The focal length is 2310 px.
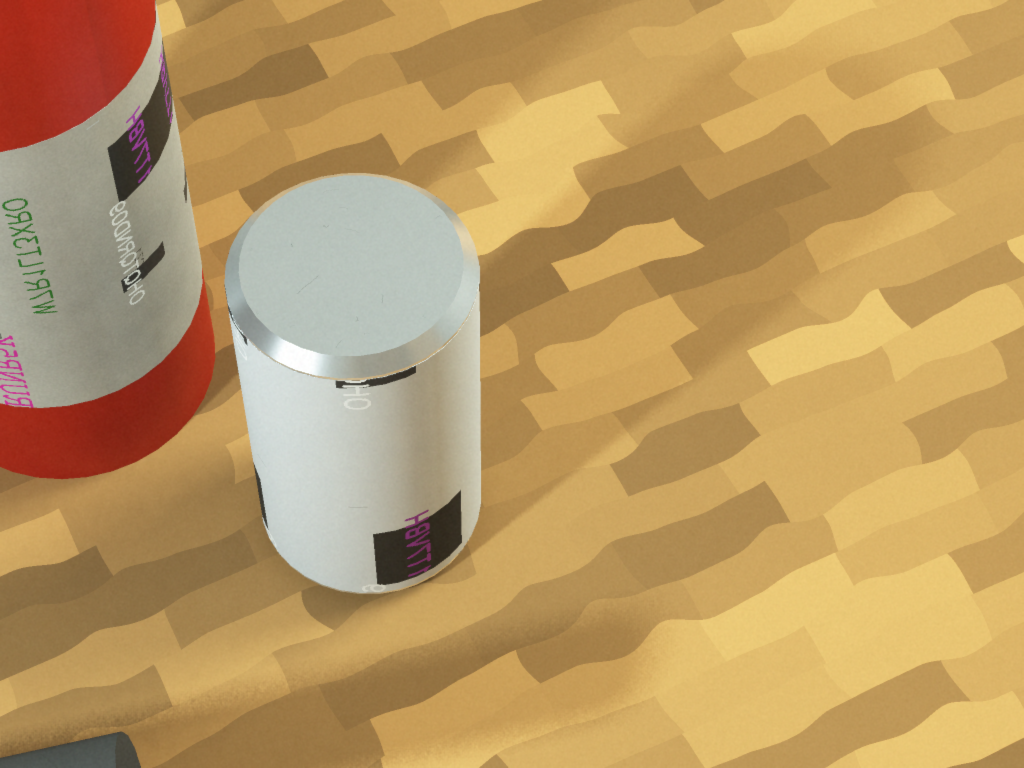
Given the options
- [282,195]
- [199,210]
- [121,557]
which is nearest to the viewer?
[282,195]

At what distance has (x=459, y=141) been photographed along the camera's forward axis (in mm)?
776

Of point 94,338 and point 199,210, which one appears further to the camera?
point 199,210

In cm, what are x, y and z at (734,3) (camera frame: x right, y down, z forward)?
(7.8, -13.3, 81.1)

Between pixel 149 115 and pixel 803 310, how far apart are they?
23.5cm

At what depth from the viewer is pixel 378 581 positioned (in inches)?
26.37

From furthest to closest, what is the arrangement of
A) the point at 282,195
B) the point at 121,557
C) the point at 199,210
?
1. the point at 199,210
2. the point at 121,557
3. the point at 282,195

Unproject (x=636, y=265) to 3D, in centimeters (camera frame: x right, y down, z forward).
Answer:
(4.0, -3.8, 74.8)

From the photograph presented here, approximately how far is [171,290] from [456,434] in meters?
0.098

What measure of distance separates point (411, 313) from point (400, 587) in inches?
4.63

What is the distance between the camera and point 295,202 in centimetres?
60.7

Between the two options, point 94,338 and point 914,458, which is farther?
point 914,458

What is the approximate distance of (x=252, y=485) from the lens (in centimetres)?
70.1

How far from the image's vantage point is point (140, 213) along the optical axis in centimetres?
62.3

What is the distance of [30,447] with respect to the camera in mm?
687

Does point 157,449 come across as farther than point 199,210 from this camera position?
No

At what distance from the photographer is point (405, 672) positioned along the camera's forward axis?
66.7cm

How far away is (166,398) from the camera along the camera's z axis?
2.273 feet

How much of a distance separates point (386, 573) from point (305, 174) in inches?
6.42

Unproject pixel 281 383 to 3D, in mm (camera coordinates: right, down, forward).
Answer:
(-59, 0, 592)

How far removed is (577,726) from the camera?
65.8cm

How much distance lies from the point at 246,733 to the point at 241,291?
139 mm

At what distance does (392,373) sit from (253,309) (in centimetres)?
3.9
